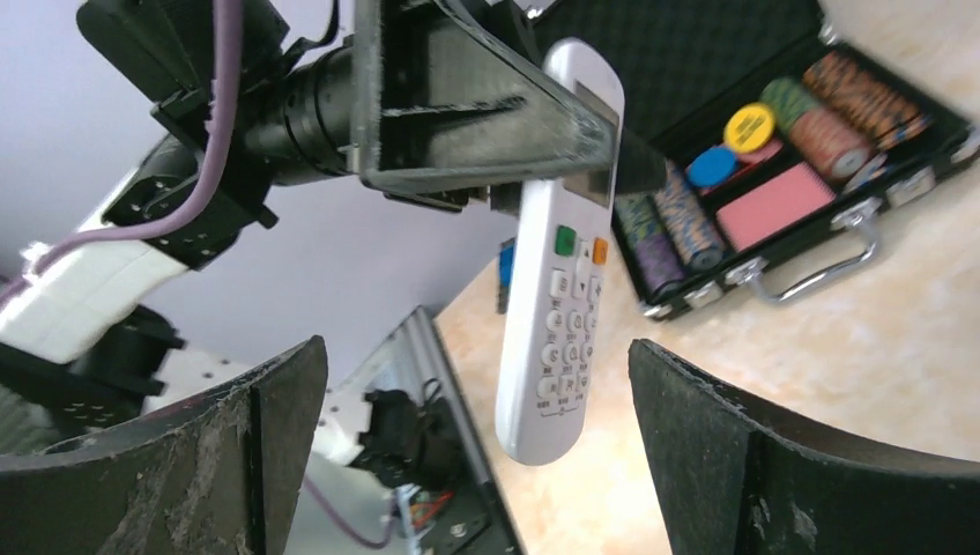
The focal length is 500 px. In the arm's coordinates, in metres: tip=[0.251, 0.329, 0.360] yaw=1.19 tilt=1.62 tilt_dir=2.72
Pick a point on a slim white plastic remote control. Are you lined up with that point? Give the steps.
Slim white plastic remote control: pixel (566, 205)
Going straight down, the gripper lands at: (519, 380)
Gap right in the picture ~ 0.036 m
Gap up in the picture ~ 0.041 m
Picture right, in the arm's axes = (cos(yaw), sin(yaw)) = (cos(1.19), sin(1.19)) = (0.372, 0.928)
Picture up, in the arm's axes = (-sin(yaw), cos(yaw)) = (-0.928, 0.372)
Move = gap right * picture right + gap up * picture up = 0.036 * (0.372, 0.928) + 0.041 * (-0.928, 0.372) = (-0.025, 0.049) m
New position = tip + move = (0.251, 0.329) + (-0.025, 0.049) = (0.226, 0.378) m
Distance to move = sqrt((-0.025)**2 + 0.049**2) = 0.055 m
Lined up (within 0.02 m)? 0.055 >= 0.02, so no
